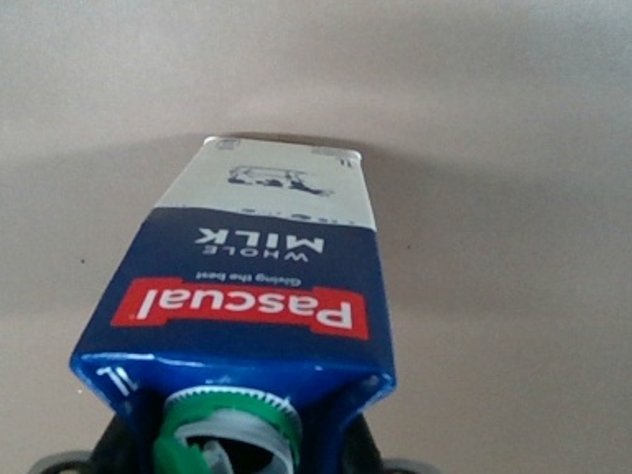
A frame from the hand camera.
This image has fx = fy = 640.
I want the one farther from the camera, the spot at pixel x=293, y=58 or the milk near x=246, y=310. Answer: Measured from the camera, the farther of the spot at pixel x=293, y=58 and the milk near x=246, y=310 is the spot at pixel x=293, y=58.
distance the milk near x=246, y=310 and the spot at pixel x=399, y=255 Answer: The 3D distance between the milk near x=246, y=310 and the spot at pixel x=399, y=255 comes to 8.3 in.
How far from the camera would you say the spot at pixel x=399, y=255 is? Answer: The depth of the spot at pixel x=399, y=255 is 13.5 in.
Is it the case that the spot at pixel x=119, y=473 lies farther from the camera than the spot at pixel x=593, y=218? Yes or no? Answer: no
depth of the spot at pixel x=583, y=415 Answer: Seen from the camera, the spot at pixel x=583, y=415 lies at a depth of 14.9 in.
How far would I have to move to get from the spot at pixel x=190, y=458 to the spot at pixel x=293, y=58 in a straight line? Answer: Going straight from the spot at pixel x=190, y=458 to the spot at pixel x=293, y=58 covers 9.0 in.
